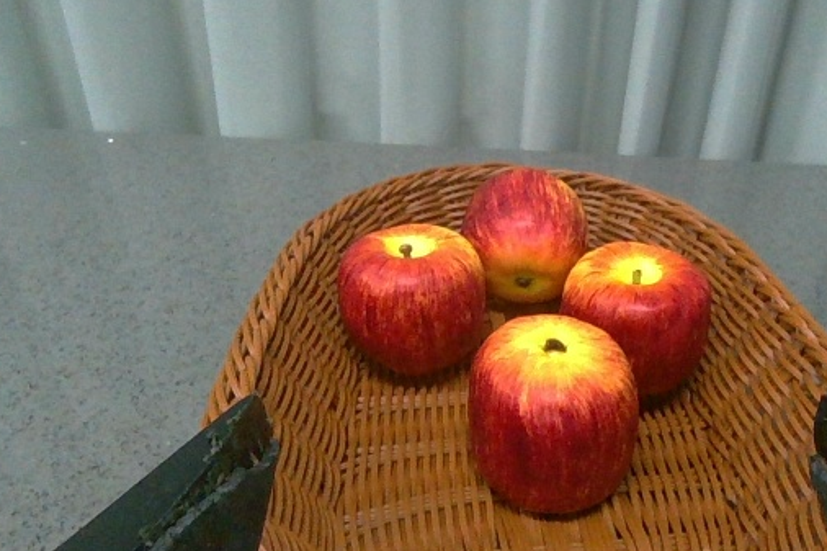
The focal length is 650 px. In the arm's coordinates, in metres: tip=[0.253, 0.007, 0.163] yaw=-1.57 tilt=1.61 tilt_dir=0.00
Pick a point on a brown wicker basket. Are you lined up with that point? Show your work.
Brown wicker basket: pixel (319, 355)
Spot straight below the gripper: below the image
Error right in the image ≈ -0.075 m
Error up in the image ≈ 0.171 m
Image right, in the arm's axes = (cos(yaw), sin(yaw)) = (cos(-1.57), sin(-1.57)) = (0.001, -1.000)
Image up, in the arm's axes = (-sin(yaw), cos(yaw)) = (1.000, 0.001)
Move = error right × image right + error up × image up = -0.075 × (0.001, -1.000) + 0.171 × (1.000, 0.001) = (0.171, 0.075) m
New position = tip + move = (0.253, 0.007) + (0.171, 0.075) = (0.424, 0.082) m
Distance to move = √(0.171² + 0.075²) = 0.187 m
Lined up (within 0.02 m)? 0.187 ≥ 0.02, so no
